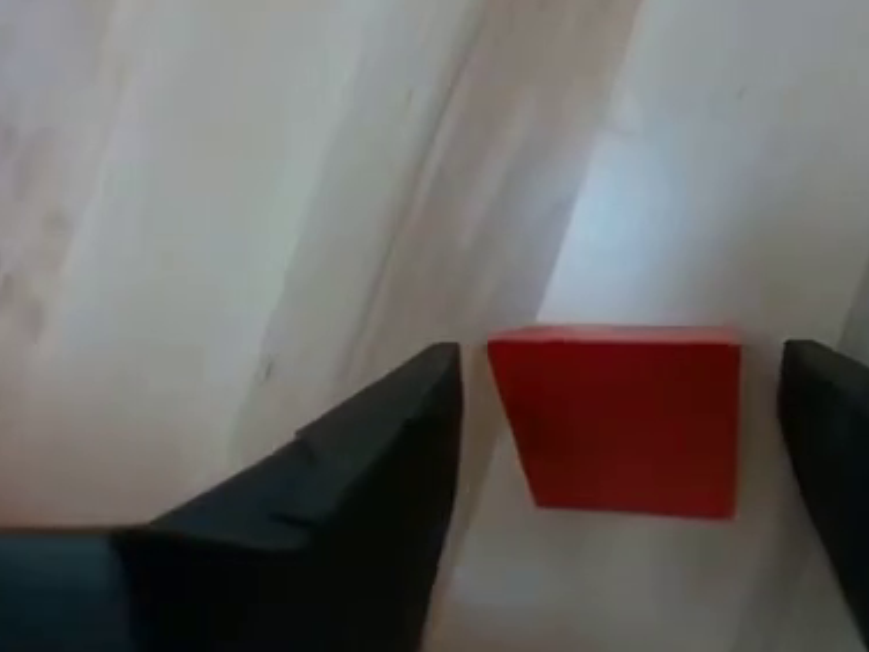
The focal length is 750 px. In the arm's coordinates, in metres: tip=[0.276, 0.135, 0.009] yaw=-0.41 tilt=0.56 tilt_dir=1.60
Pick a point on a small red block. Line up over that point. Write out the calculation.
Small red block: pixel (618, 391)
Where the gripper would land: (619, 379)
Gap right in the picture ≈ 0.000 m
Gap up in the picture ≈ -0.001 m
Picture right, in the arm's axes = (cos(yaw), sin(yaw)) = (cos(-0.41), sin(-0.41)) = (0.917, -0.399)
Picture up, in the arm's axes = (-sin(yaw), cos(yaw)) = (0.399, 0.917)
Move = gap right * picture right + gap up * picture up = 0.000 * (0.917, -0.399) + (-0.001) * (0.399, 0.917) = (0.000, -0.001) m
Target = tip + move = (0.276, 0.135) + (0.000, -0.001) = (0.276, 0.134) m
Distance to move = sqrt(0.000^2 + (-0.001)^2) = 0.001 m
Lined up already (within 0.02 m)? 0.001 < 0.02, so yes
